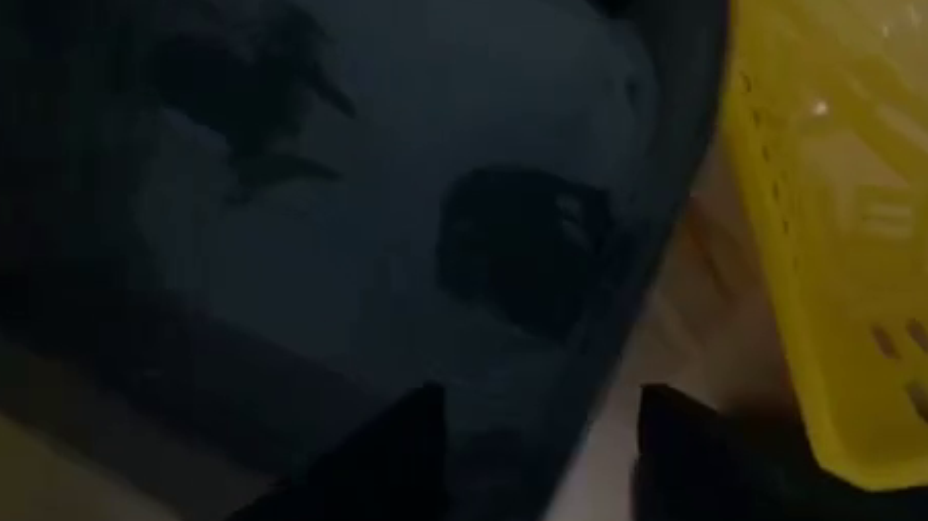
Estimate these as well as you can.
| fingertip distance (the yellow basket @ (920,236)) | 127 mm. |
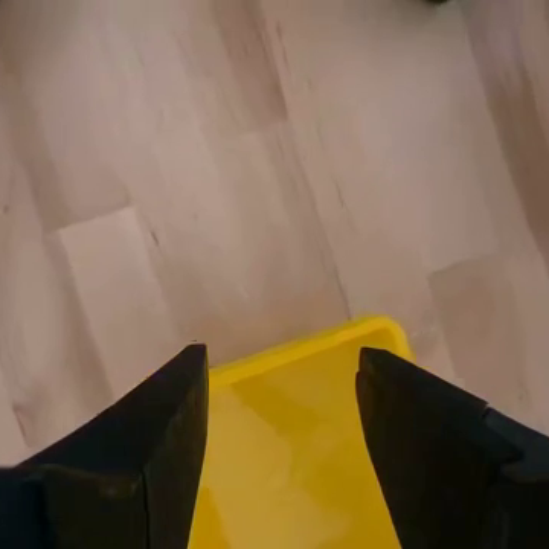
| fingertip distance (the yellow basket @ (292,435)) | 170 mm. |
